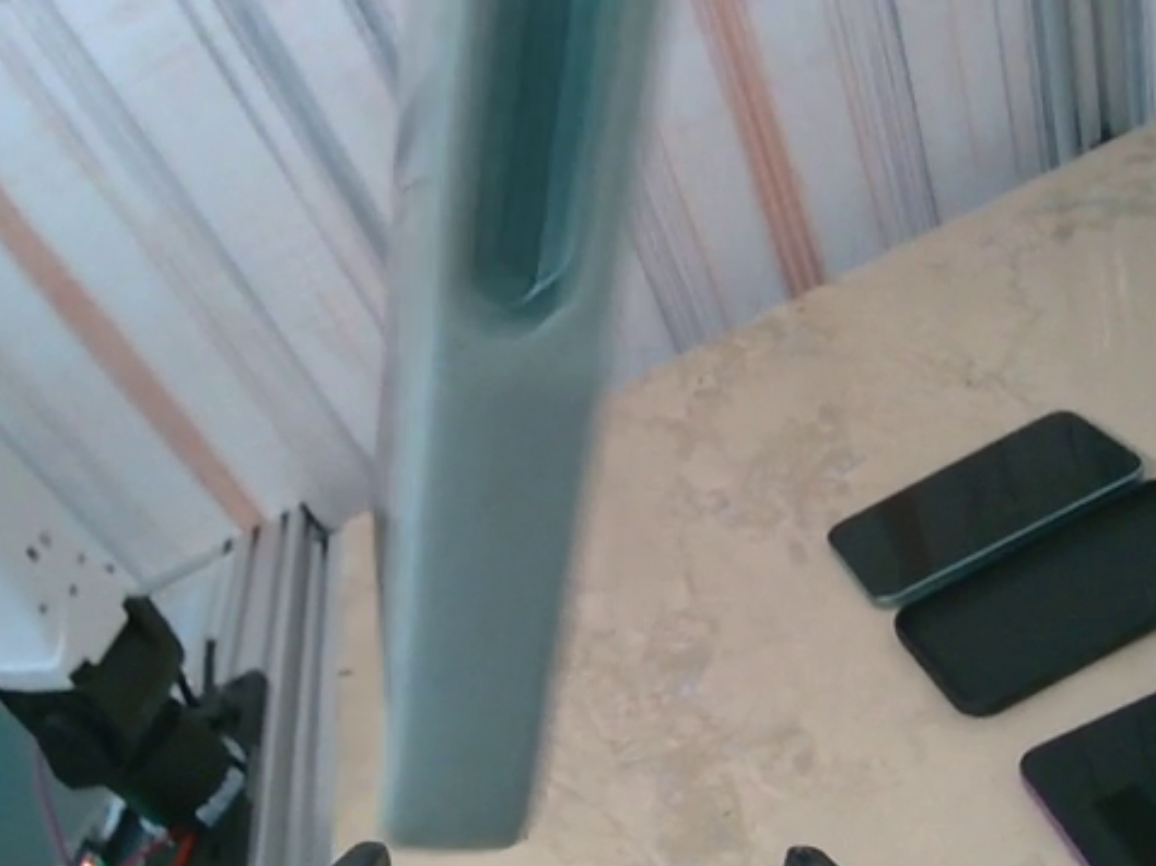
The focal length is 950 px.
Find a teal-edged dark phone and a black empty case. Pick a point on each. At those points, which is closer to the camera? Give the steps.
Teal-edged dark phone: at (985, 502), depth ~ 48.5 cm
Black empty case: at (1089, 599), depth ~ 42.3 cm
Depths: 42.3 < 48.5
Answer: black empty case
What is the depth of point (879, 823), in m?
0.393
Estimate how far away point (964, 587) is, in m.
0.456
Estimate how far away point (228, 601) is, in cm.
76.7
